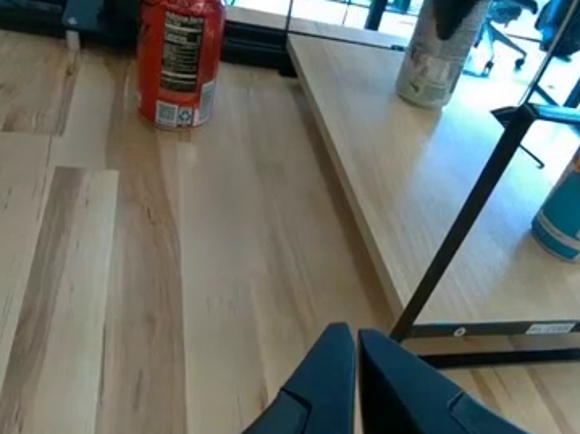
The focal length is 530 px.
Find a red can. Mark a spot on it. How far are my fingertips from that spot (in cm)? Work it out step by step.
Where the fingertips would meet: at (367, 347), depth ≈ 10.9 cm
Red can: at (183, 0), depth ≈ 37.4 cm
Ahead = object depth - fingertip depth = 37.4 - 10.9 = 26.5 cm
Right of the fingertips ≈ -10.6 cm
Down from the fingertips ≈ -20.3 cm
Total distance = sqrt(ahead^2 + right^2 + down^2) = sqrt(26.5^2 + (-10.6)^2 + (-20.3)^2) = 35.0 cm
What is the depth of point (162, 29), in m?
0.39
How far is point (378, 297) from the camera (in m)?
0.36
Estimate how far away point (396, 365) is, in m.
0.08
